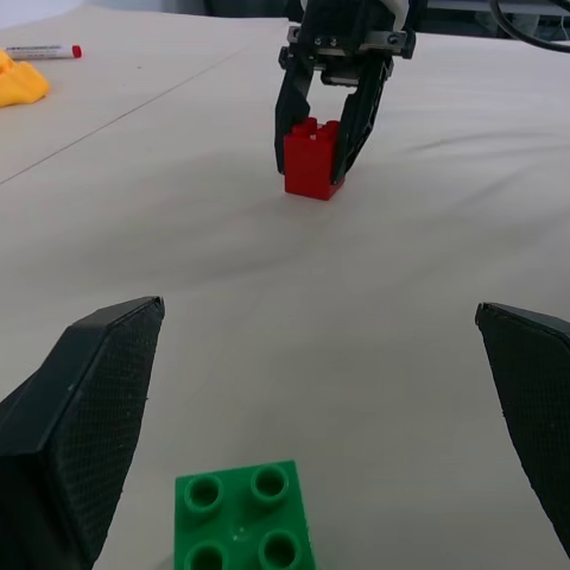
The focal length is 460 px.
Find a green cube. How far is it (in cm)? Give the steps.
Location: (239, 517)
Opposite edges: (175, 515), (304, 515)
Size in the image = 304 - 175 = 129 px
Actual size ≈ 3.1 cm
Depth = focal length · actual size / size in the image = 460 · 3.1 / 129 = 11.1 cm
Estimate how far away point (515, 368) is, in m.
0.09
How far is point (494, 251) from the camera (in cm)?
25.4
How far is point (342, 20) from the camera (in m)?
0.25
